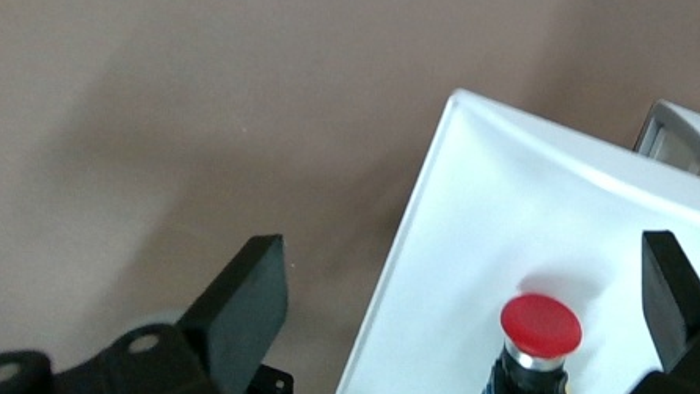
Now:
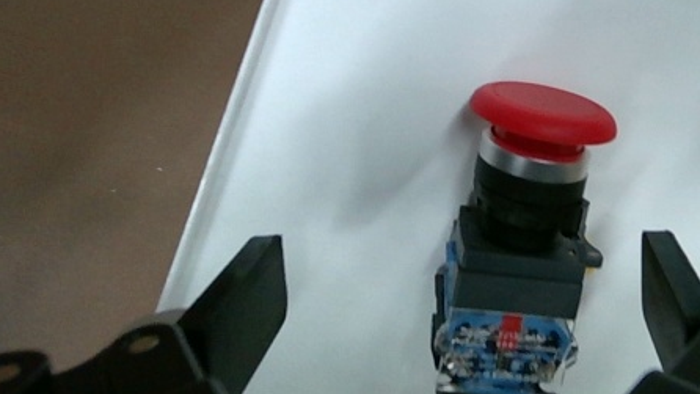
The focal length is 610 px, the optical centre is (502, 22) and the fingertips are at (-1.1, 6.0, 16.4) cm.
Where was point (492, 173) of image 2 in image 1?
[511, 360]
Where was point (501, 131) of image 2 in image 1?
[517, 341]
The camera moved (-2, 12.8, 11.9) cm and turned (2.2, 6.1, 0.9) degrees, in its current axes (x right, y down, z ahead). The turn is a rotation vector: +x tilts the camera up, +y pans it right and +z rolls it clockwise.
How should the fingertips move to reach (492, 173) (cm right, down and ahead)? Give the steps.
Match in image 1: (511, 360)
Lens distortion: small
Corrected for the turn = (511, 360) rotated by (-2.2, -6.1, -0.9) degrees = (451, 393)
Parallax in y = 393 - 173 = 220 px
Pixels from centre = 393 - 22 = 371 px
Depth = (focal length · move down - pixels from centre · move ahead) / parallax = (610 · 12.8 - 371 · 11.9) / 220 = (7808 - 4414.9) / 220 = 3393.1 / 220 = 15.4 cm
Right of the camera = (x - centre x) · depth / focal length = (492 - 502) · 15.4 / 610 = -0.3 cm
Down from the camera = (y - centre y) · depth / focal length = (173 - 22) · 15.4 / 610 = 3.8 cm
From the fingertips = (right, down, depth) - fingertips = (-0.3, 3.8, 15.4) - (-1.1, 6.0, 16.4) = (0.8, -2.2, -1.0) cm
Is that point where the fingertips would close? no
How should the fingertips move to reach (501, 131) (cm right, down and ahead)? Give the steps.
Match in image 1: (517, 341)
Lens distortion: small
Corrected for the turn = (517, 341) rotated by (-2.2, -6.1, -0.9) degrees = (457, 373)
Parallax in y = 373 - 131 = 242 px
Pixels from centre = 373 - 22 = 351 px
Depth = (focal length · move down - pixels from centre · move ahead) / parallax = (610 · 12.8 - 351 · 11.9) / 242 = (7808 - 4176.9) / 242 = 3631.1 / 242 = 15.0 cm
Right of the camera = (x - centre x) · depth / focal length = (501 - 502) · 15.0 / 610 = 0.0 cm
Down from the camera = (y - centre y) · depth / focal length = (131 - 22) · 15.0 / 610 = 2.7 cm
From the fingertips = (right, down, depth) - fingertips = (0.0, 2.7, 15.0) - (-1.1, 6.0, 16.4) = (1.1, -3.3, -1.4) cm
Is that point where the fingertips would close? no
